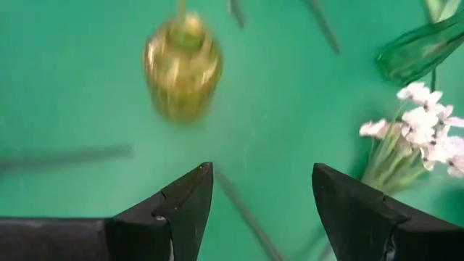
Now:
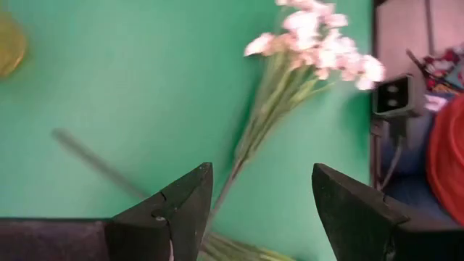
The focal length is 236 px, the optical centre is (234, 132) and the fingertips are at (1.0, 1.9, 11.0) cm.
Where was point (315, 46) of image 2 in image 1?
[431, 142]
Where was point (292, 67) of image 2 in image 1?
[403, 153]
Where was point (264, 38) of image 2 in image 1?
[379, 123]
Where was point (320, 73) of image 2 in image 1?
[428, 164]
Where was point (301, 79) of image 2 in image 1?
[410, 166]
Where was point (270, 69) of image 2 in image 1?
[382, 152]
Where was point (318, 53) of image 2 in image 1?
[432, 148]
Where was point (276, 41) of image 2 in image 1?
[391, 128]
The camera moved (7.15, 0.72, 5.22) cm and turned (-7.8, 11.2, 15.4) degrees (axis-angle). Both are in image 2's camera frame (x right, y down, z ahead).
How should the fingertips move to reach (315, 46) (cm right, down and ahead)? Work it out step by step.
Match in image 1: (431, 142)
Lens distortion: small
Corrected for the turn = (431, 142) rotated by (7.8, -11.2, -15.4) degrees = (358, 70)
Disparity in x = 358 - 315 = 43 px
Pixels from centre = 358 - 234 = 124 px
Depth = (focal length * move right - pixels from centre * move ahead) / disparity = (236 * 7.15 - 124 * 5.22) / 43 = (1687.4 - 647.28) / 43 = 1040.12 / 43 = 24.2 cm
Right of the camera = (x - centre x) * depth / focal length = (315 - 234) * 24.2 / 236 = 8.3 cm
Down from the camera = (y - centre y) * depth / focal length = (46 - 132) * 24.2 / 236 = -8.8 cm
From the fingertips = (right, down, depth) - fingertips = (8.3, -8.8, 24.2) - (1.0, 1.9, 11.0) = (7.3, -10.7, 13.2) cm
Between the fingers? no
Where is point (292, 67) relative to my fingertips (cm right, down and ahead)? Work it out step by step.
Match in image 1: (403, 153)
Lens distortion: small
Corrected for the turn = (403, 153) rotated by (7.8, -11.2, -15.4) degrees = (338, 85)
Disparity in x = 338 - 292 = 46 px
Pixels from centre = 338 - 234 = 104 px
Depth = (focal length * move right - pixels from centre * move ahead) / disparity = (236 * 7.15 - 104 * 5.22) / 46 = (1687.4 - 542.88) / 46 = 1144.52 / 46 = 24.9 cm
Right of the camera = (x - centre x) * depth / focal length = (292 - 234) * 24.9 / 236 = 6.1 cm
Down from the camera = (y - centre y) * depth / focal length = (67 - 132) * 24.9 / 236 = -6.9 cm
From the fingertips = (right, down, depth) - fingertips = (6.1, -6.9, 24.9) - (1.0, 1.9, 11.0) = (5.1, -8.8, 13.9) cm
Between the fingers? no
